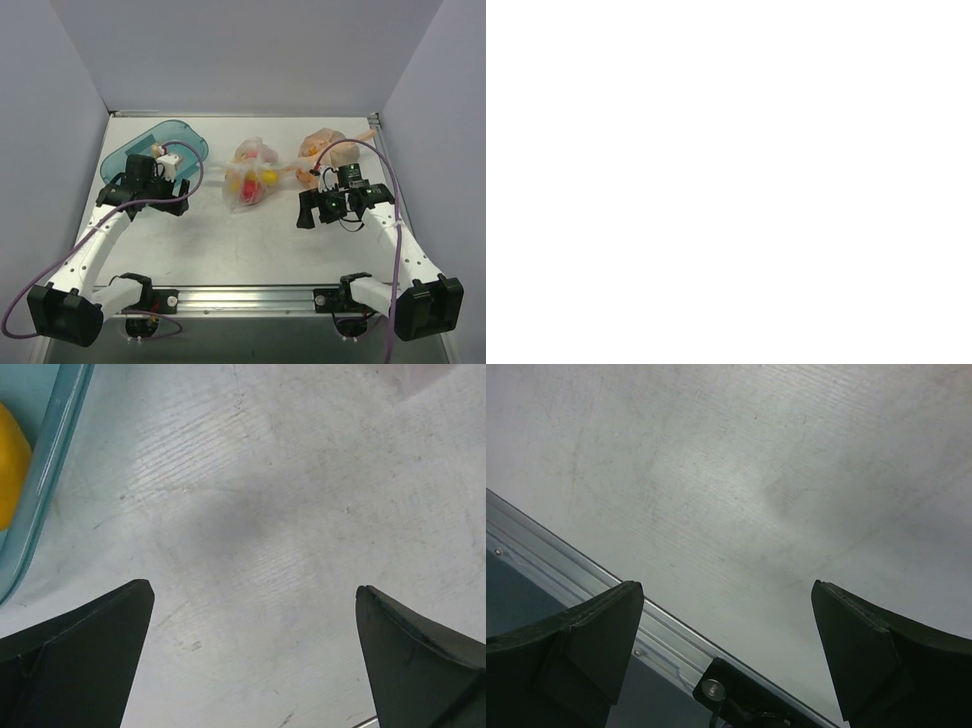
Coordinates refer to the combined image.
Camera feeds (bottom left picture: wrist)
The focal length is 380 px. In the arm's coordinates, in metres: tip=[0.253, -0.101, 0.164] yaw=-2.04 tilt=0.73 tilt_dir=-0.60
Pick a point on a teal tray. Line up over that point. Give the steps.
Teal tray: at (55, 457)
Where the gripper would land: (238, 539)
Error right in the picture ≈ -0.100 m
Error up in the picture ≈ 0.056 m
Picture right, in the arm's axes = (cos(yaw), sin(yaw)) = (cos(-2.04), sin(-2.04)) = (-0.452, -0.892)
Picture up, in the arm's axes = (-sin(yaw), cos(yaw)) = (0.892, -0.452)
Move = error right * picture right + error up * picture up = -0.100 * (-0.452, -0.892) + 0.056 * (0.892, -0.452) = (0.095, 0.064) m
Goal = tip + move = (0.253, -0.101) + (0.095, 0.064) = (0.348, -0.037) m
Distance to move = sqrt(0.095^2 + 0.064^2) = 0.115 m
Lined up to begin with (within 0.02 m)? 0.115 >= 0.02, so no
